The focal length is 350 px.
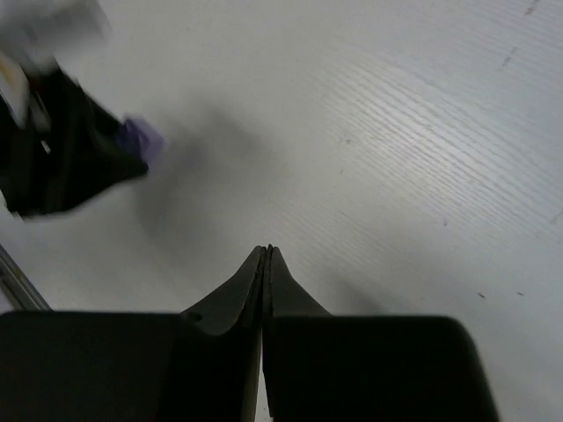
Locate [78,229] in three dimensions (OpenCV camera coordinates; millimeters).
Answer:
(-222, 14, 374)

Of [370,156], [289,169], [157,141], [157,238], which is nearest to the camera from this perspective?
[370,156]

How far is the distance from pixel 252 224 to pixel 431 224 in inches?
5.47

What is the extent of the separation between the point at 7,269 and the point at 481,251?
51.7 cm

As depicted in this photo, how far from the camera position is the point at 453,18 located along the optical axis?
0.754ft

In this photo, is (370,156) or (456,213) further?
(370,156)

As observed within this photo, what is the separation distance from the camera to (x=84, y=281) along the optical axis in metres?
0.371

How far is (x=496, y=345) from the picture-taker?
222 millimetres

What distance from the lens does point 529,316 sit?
8.46 inches

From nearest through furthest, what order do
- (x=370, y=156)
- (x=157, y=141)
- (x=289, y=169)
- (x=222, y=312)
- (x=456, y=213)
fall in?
(x=222, y=312) < (x=456, y=213) < (x=370, y=156) < (x=289, y=169) < (x=157, y=141)

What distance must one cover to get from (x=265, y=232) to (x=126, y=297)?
171mm

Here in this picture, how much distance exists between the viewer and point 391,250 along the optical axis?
247 millimetres

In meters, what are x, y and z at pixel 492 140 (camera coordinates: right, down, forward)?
(0.137, -0.049, 0.222)

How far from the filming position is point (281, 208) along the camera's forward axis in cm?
28.0

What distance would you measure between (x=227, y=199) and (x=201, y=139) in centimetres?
6.0

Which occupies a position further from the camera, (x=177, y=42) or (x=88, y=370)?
(x=177, y=42)

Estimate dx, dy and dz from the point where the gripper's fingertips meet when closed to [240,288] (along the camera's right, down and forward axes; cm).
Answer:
(-0.5, 0.4, -5.4)

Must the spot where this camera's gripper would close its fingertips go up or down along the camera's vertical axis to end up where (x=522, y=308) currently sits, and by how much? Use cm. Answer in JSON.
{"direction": "down", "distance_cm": 4.2}

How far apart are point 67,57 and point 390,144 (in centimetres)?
36.5

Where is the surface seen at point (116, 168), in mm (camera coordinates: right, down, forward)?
(-120, -35, 250)

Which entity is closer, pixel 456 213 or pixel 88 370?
pixel 88 370

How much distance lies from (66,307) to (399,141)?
38.7 cm

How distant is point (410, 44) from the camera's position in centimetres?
24.1

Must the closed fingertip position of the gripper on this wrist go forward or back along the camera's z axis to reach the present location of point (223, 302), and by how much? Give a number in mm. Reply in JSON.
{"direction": "back", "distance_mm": 64}

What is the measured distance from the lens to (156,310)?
0.332m

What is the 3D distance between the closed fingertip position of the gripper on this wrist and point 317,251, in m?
0.124

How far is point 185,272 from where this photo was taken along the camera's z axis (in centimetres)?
31.8
